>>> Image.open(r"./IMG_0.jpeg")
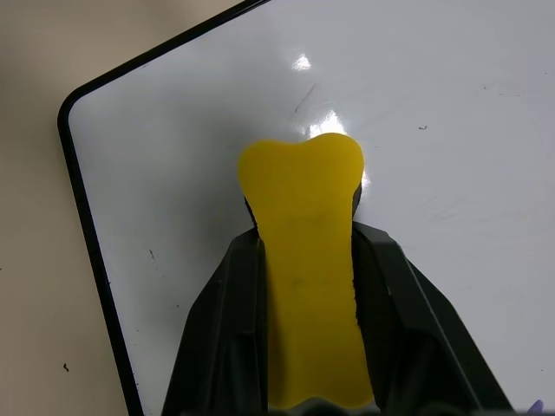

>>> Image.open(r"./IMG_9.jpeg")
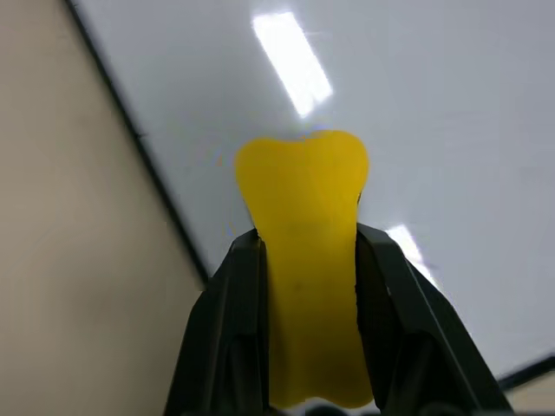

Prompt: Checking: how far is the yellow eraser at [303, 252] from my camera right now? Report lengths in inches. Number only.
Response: 3.3

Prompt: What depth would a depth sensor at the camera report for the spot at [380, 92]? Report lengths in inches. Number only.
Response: 4.1

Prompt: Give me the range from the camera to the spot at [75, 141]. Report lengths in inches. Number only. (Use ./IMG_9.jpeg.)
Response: 4.0

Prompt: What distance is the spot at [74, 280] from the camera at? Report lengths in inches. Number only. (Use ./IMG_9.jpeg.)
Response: 3.9

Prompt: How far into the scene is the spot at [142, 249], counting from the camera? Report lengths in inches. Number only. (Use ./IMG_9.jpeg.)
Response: 4.0

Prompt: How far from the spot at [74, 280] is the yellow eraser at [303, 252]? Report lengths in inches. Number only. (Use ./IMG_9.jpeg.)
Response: 2.7

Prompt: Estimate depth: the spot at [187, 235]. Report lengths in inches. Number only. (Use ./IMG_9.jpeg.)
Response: 4.1

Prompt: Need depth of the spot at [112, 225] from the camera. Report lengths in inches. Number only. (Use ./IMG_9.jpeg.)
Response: 4.0

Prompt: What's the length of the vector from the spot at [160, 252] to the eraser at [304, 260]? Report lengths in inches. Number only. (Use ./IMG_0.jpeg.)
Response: 2.0

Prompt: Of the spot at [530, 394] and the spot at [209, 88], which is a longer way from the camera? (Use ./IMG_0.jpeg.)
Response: spot at [209, 88]

